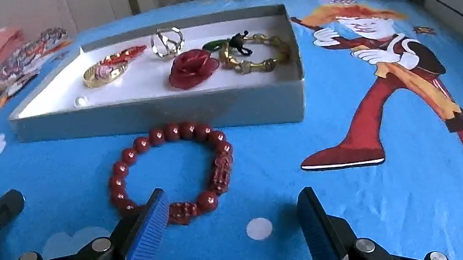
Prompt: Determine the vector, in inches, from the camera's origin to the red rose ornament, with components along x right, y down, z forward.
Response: (-1.3, -2.1, 8.6)

